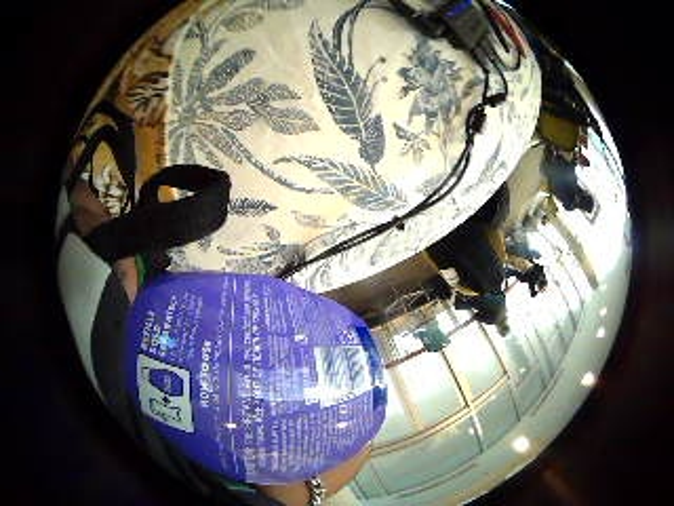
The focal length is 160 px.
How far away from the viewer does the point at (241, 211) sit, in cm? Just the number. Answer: 10.6
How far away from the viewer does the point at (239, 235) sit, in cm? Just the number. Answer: 11.8
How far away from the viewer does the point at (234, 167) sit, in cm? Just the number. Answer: 8.3
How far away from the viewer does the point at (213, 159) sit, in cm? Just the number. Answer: 7.4
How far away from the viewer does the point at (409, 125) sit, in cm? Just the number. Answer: 9.5
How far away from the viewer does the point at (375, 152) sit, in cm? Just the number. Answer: 10.6
